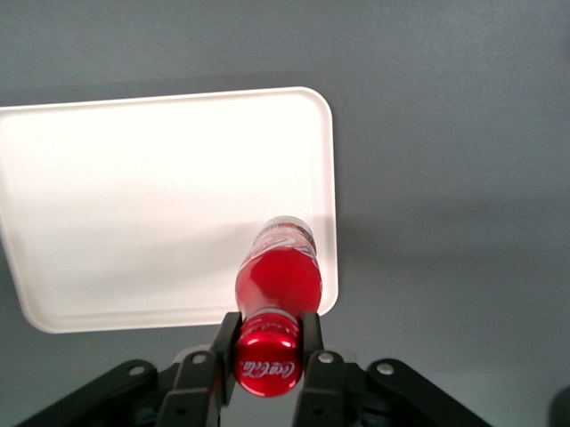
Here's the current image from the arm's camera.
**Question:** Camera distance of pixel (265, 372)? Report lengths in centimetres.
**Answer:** It's 12.3 cm away.

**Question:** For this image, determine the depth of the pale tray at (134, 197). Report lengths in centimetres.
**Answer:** Maybe 39.8 cm.

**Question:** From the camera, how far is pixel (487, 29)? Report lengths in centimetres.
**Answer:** The camera is 35.8 cm from pixel (487, 29).

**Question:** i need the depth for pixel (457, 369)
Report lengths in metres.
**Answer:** 0.464 m.

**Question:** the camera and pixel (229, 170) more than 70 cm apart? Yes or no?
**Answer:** No

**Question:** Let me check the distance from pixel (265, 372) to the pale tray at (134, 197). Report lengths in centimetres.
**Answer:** 33.3 cm

